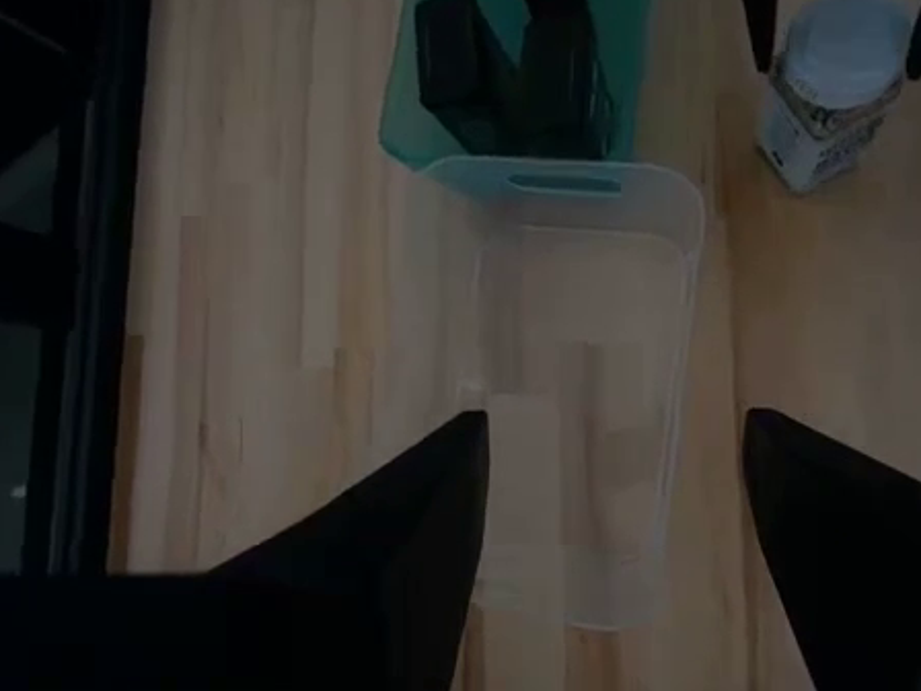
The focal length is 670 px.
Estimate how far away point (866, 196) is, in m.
0.350
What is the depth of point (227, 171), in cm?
44.0
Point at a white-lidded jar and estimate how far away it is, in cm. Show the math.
Pixel: (835, 79)
Opposite edges: (775, 64), (885, 110)
Span in pixels = sqrt((885 - 775)**2 + (110 - 64)**2) = 119 px
Real span ~ 4.6 cm
Depth = focal length * real span / span in pixels = 670 * 4.6 / 119 = 25.9 cm
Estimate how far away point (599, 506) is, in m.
0.358
